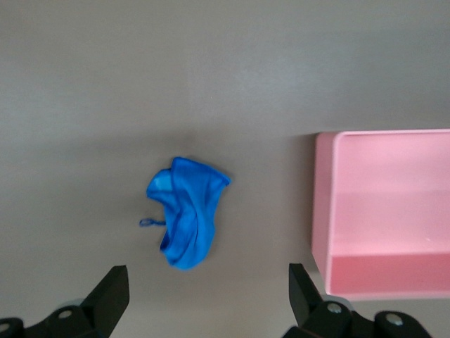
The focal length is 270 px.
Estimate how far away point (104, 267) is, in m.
0.498
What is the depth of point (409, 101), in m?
0.430
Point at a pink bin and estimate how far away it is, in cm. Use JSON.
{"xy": [382, 222], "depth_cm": 47.1}
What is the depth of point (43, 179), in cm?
46.2
